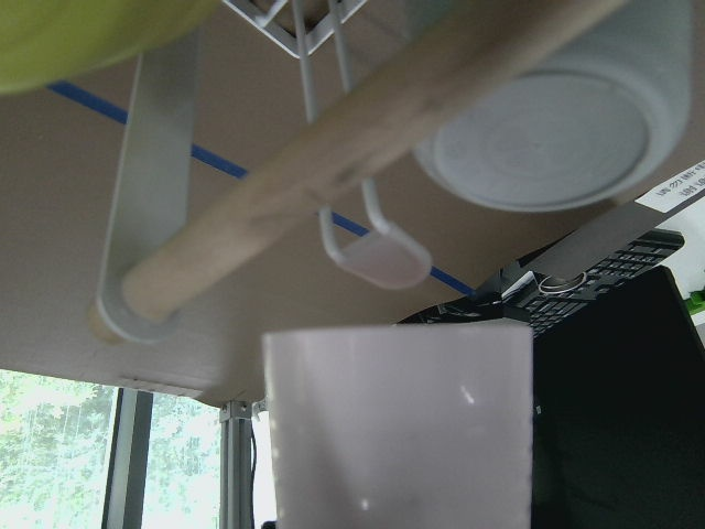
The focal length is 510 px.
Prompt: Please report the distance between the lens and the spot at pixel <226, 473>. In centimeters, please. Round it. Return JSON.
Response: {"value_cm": 63}

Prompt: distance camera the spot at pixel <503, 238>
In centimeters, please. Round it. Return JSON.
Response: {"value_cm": 43}

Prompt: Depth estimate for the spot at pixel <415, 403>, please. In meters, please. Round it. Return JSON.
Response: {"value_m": 0.10}

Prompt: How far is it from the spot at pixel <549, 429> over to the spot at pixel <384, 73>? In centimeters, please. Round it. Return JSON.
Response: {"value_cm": 50}

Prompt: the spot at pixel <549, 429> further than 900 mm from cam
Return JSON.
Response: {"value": false}

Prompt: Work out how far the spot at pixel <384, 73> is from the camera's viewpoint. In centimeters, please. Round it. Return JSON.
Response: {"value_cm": 8}

